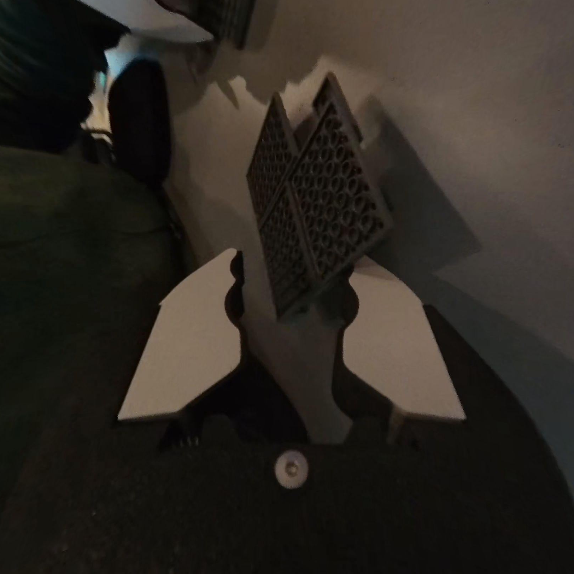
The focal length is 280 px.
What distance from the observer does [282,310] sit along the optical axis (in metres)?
0.15

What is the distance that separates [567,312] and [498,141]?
2.46 inches

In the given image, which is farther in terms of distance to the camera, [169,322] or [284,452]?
[169,322]

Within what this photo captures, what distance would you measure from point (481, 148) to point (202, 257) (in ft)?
0.81

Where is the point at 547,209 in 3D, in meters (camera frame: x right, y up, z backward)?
(0.086, 0.026, -0.091)

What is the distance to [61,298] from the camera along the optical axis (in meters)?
0.26

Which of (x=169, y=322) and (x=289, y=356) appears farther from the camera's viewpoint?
(x=289, y=356)

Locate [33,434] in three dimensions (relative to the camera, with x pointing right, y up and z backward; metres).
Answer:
(-0.188, -0.108, -0.222)

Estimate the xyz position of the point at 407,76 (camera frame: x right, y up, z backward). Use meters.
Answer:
(0.051, 0.089, -0.113)

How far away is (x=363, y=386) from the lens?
0.226 ft

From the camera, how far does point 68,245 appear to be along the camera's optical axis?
0.27 metres

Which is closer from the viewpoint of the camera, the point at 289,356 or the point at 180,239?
the point at 289,356

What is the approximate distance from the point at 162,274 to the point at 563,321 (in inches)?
11.44

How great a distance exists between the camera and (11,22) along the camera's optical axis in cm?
25.7

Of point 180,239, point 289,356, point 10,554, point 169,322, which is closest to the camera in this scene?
point 10,554

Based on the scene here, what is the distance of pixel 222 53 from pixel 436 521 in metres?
0.27

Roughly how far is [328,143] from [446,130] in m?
0.05

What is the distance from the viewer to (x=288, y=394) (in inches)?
8.75

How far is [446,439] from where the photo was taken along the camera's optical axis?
59mm

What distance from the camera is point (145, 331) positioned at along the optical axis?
0.278 ft

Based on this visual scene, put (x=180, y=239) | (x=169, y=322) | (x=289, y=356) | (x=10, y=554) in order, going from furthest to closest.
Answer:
(x=180, y=239) > (x=289, y=356) > (x=169, y=322) > (x=10, y=554)

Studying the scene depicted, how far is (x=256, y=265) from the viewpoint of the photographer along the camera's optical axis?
0.729 ft

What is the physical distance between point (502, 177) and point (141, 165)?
354 millimetres
